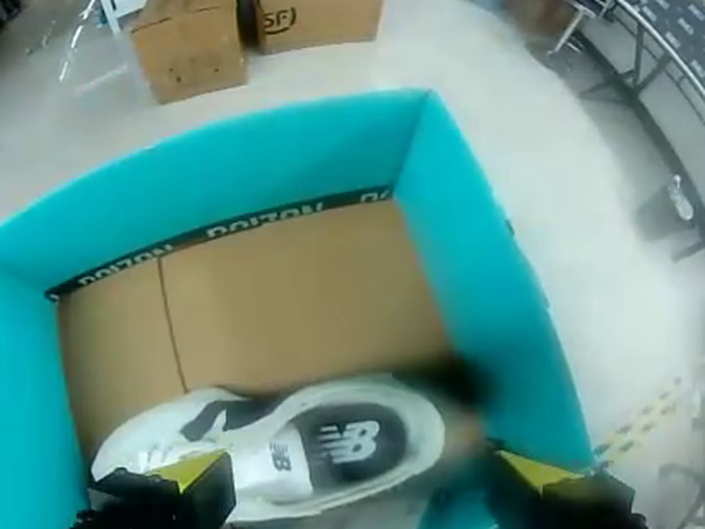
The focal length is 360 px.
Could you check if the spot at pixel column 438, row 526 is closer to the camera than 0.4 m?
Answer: Yes.
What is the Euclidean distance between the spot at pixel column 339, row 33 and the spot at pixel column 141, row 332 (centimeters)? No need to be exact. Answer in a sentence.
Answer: Taking depth into account, the spot at pixel column 339, row 33 and the spot at pixel column 141, row 332 are 179 cm apart.
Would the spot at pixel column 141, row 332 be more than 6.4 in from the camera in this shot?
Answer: Yes.
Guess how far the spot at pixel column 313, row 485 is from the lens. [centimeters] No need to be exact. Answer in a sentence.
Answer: Measured from the camera, the spot at pixel column 313, row 485 is 20 cm away.
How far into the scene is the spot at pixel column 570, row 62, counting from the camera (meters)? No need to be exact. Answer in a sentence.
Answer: Measured from the camera, the spot at pixel column 570, row 62 is 1.90 m away.
